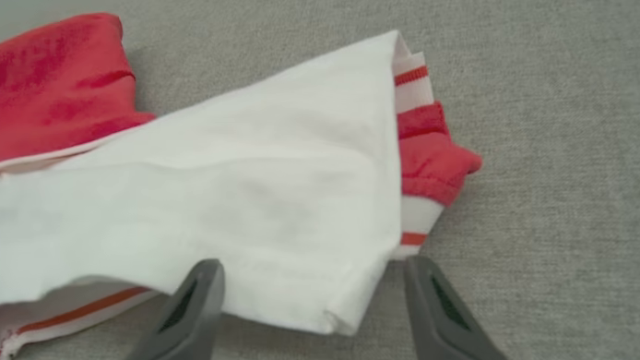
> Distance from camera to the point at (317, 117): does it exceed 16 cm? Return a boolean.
False
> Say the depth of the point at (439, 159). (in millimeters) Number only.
135
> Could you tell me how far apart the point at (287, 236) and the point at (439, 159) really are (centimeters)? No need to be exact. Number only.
5
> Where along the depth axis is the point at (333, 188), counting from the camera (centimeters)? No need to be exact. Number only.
12
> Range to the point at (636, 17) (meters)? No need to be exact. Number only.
0.20
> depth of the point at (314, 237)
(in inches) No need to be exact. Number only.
4
